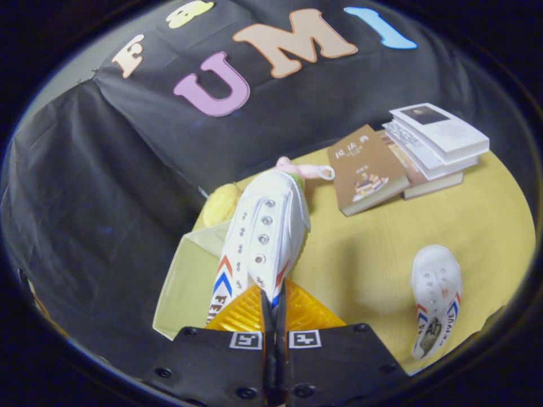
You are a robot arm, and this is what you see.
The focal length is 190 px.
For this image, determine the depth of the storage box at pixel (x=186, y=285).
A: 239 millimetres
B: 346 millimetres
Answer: B
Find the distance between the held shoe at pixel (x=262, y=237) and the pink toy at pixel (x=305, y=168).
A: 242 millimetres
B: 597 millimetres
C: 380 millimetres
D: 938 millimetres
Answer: C
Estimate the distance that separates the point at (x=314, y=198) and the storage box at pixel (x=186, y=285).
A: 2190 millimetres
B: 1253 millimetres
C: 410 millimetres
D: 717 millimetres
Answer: C
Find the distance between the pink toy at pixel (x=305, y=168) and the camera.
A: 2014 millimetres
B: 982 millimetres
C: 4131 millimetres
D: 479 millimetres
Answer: D
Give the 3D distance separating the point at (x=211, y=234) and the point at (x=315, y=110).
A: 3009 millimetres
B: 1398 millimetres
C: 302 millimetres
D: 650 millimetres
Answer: D
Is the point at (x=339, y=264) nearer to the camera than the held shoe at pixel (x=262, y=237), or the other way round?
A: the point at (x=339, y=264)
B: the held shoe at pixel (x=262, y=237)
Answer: B
